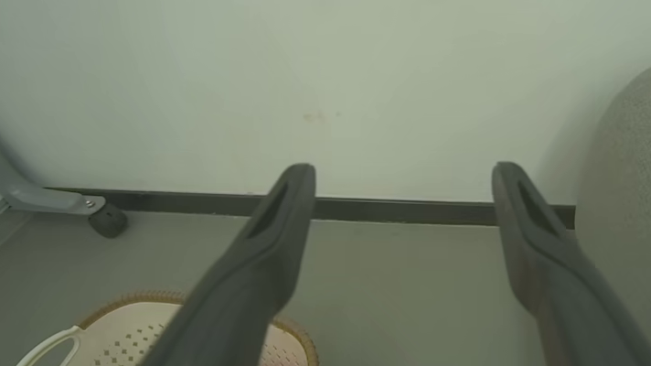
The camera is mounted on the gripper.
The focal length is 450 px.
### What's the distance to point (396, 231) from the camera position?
740mm

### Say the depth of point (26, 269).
897mm

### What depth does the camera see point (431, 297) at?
632mm

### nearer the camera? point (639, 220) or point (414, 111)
point (639, 220)

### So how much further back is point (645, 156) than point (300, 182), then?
218mm

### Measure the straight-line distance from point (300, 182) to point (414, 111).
519mm

